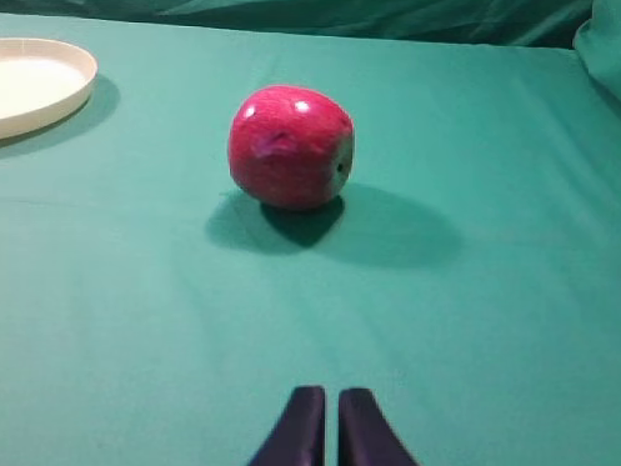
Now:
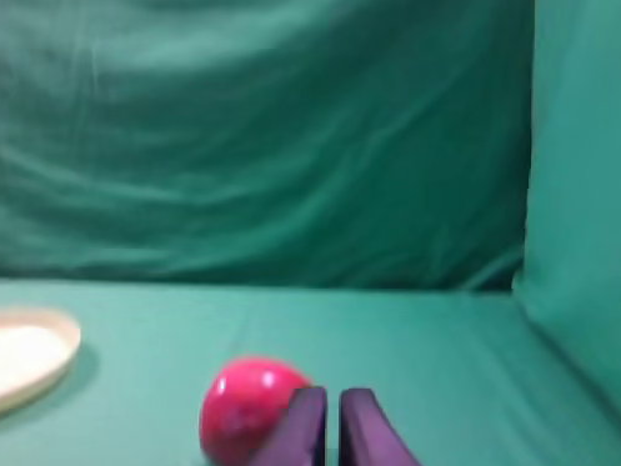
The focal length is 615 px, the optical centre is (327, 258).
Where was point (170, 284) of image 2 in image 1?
[190, 24]
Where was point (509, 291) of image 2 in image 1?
[570, 46]
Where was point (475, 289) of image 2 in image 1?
[532, 43]
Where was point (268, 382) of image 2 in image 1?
[301, 109]
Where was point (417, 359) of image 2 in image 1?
[462, 109]
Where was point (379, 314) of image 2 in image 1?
[421, 64]
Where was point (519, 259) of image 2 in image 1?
[587, 8]
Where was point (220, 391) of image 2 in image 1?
[249, 117]
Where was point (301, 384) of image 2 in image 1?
[338, 116]
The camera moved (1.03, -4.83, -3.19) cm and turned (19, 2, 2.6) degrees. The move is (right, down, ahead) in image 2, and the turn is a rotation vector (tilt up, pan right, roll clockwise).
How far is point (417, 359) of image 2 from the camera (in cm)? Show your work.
In image 1: (462, 109)
Lens distortion: small
With the camera's turn undone = (462, 109) rotated by (-19, -2, -2.6) degrees = (434, 311)
Parallax in y = 311 - 359 = -48 px
Pixels from centre = 311 - 258 = 53 px
Depth = (focal length × move down - pixels from centre × move ahead) / parallax = (615 × (-4.83) - 53 × (-3.19)) / (-48) = (-2970.45 - (-169.07)) / (-48) = -2801.38 / (-48) = 58.4 cm
